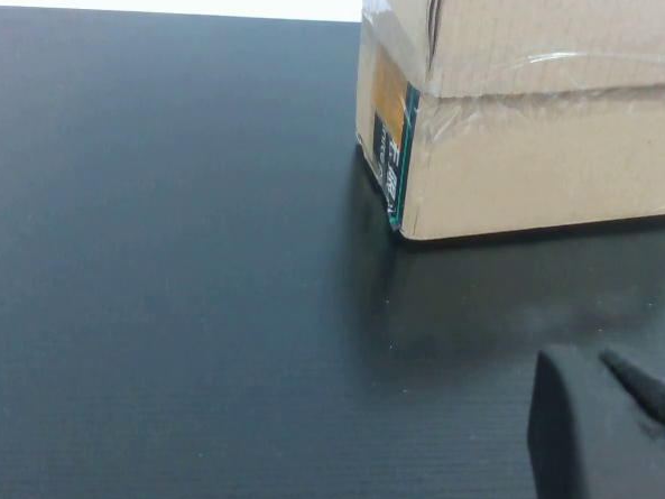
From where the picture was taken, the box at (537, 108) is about 309 millimeters away.
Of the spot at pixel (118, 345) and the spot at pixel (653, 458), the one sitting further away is the spot at pixel (118, 345).
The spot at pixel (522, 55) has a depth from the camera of 284 millimeters.
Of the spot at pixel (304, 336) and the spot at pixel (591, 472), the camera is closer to the spot at pixel (591, 472).
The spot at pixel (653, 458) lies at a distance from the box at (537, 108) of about 254 millimeters.
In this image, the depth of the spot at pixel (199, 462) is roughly 249 millimeters.
